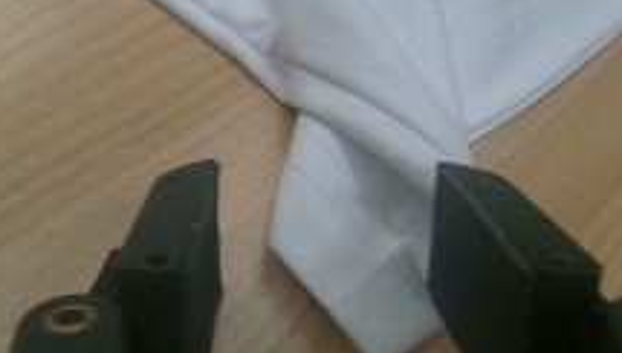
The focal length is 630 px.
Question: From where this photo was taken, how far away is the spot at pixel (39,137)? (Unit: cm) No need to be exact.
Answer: Roughly 12 cm

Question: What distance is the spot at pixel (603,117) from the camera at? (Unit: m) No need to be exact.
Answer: Roughly 0.15 m

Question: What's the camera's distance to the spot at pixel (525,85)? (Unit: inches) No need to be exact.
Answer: Roughly 6 in

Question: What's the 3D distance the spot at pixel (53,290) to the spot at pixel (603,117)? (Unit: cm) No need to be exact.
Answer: Roughly 12 cm

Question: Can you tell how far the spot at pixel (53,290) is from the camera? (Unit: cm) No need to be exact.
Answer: Roughly 10 cm

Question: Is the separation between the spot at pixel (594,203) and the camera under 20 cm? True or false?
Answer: True

